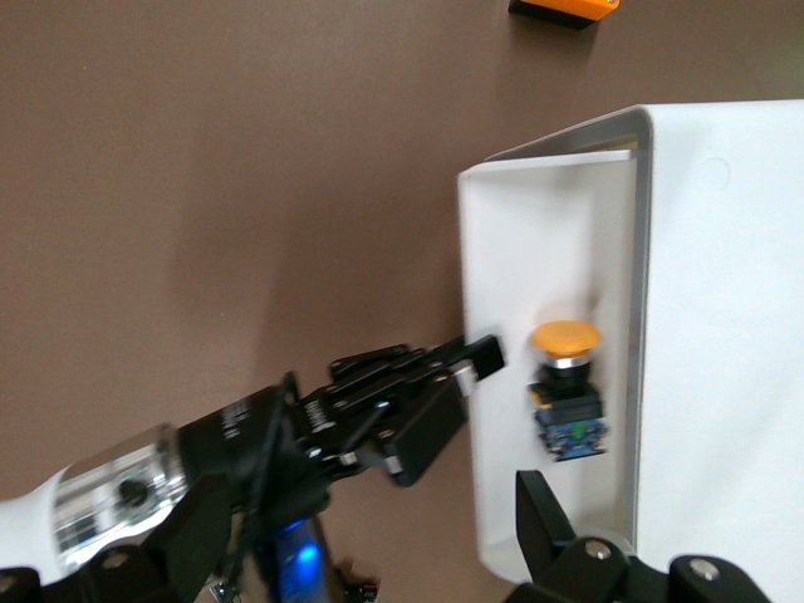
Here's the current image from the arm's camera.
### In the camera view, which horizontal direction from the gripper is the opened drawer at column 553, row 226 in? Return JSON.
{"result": "right"}

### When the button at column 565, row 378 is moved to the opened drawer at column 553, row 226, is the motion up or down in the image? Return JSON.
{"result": "up"}

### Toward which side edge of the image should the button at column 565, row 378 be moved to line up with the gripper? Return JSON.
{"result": "left"}

